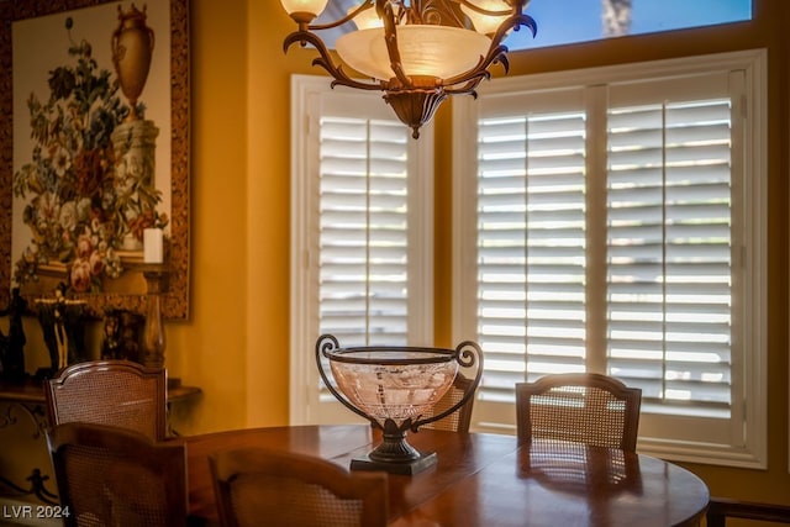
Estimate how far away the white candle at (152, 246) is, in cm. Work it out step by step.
Opposite edges: (153, 228), (153, 264)
Actual size: about 15.4 cm
Size in the image = 264 - 228 = 36 px
Focal length: about 780 px
Depth = focal length * actual size / size in the image = 780 * 15.4 / 36 = 333.7 cm
